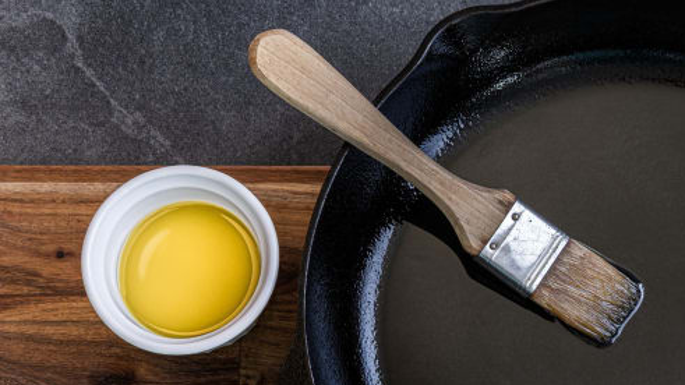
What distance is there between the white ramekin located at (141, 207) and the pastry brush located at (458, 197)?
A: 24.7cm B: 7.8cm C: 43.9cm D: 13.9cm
D: 13.9cm
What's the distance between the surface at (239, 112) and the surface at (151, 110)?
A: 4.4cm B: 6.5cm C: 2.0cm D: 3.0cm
A: 4.4cm
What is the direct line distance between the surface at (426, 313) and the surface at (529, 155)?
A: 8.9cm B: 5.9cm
A: 8.9cm
